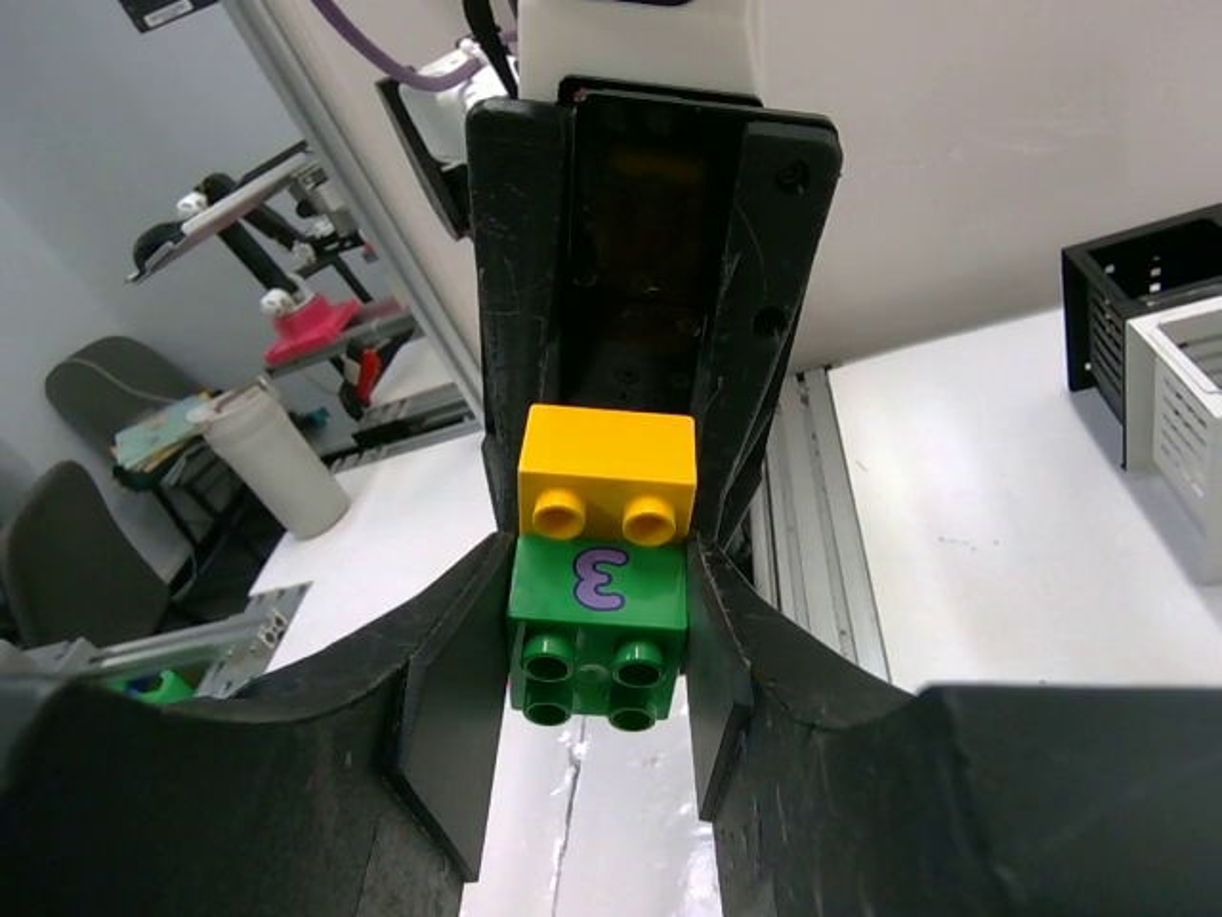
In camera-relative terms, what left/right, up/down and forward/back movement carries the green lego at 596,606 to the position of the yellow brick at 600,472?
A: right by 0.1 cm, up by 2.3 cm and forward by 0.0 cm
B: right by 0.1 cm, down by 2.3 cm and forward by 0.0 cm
A
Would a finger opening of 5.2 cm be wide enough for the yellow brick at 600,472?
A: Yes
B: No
A
